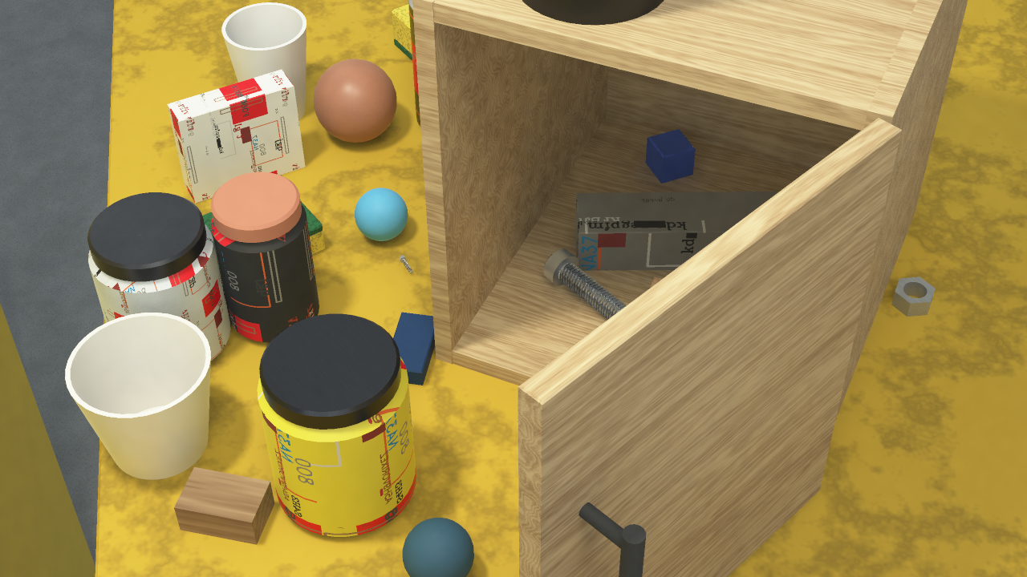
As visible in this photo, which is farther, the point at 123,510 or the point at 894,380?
the point at 894,380

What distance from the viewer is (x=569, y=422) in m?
0.613

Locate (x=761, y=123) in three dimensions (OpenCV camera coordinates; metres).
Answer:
(0.192, -0.127, 1.118)

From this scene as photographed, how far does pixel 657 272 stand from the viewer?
1.047 metres

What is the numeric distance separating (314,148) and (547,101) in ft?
0.771

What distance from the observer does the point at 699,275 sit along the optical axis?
639 millimetres

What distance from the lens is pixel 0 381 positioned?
1.565 m

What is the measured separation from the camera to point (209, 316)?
0.974m

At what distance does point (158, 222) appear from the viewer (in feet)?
3.111

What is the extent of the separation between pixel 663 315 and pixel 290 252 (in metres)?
0.399

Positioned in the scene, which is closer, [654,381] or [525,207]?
[654,381]

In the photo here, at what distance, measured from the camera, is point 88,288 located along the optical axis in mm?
2380

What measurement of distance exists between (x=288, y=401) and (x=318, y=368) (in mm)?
29

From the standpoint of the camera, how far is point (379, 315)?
1035 millimetres

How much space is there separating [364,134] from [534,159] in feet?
0.571

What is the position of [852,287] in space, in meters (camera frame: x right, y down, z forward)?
(0.182, -0.001, 0.775)

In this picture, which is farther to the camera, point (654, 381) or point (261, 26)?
point (261, 26)
